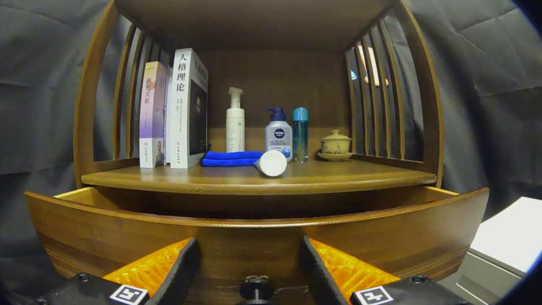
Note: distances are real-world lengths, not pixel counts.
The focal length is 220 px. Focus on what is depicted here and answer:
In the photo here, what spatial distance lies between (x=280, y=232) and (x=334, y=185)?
129mm

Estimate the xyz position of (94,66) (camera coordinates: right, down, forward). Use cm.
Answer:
(-27.8, -16.2, 23.4)

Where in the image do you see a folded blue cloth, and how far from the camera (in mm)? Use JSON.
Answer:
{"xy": [231, 156], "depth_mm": 427}

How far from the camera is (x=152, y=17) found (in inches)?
13.09

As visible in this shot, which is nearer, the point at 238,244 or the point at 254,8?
the point at 238,244

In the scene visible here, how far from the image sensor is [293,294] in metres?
0.145

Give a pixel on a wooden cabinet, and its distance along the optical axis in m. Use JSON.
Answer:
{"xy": [259, 107], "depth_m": 0.590}

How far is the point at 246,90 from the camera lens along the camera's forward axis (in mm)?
585

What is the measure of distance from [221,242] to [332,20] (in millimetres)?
533

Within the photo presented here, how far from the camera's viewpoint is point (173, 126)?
370 millimetres

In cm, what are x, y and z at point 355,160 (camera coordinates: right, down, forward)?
(20.9, 2.3, 51.0)

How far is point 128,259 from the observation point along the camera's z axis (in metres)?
0.136

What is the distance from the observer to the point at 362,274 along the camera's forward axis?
9.0cm

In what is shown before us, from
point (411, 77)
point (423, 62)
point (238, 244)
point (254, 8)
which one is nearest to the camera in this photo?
point (238, 244)

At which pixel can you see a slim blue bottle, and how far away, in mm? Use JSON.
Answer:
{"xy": [300, 134], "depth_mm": 506}

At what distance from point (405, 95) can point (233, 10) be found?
3.397ft

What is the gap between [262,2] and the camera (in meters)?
0.340

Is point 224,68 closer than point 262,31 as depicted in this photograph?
No

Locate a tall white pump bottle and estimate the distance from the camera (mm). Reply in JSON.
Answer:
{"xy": [235, 122], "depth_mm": 484}

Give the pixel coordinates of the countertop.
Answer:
(358, 174)

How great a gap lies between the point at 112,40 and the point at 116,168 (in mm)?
844

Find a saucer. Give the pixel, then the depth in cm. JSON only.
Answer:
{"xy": [335, 157], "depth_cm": 50.0}

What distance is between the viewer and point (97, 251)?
133mm
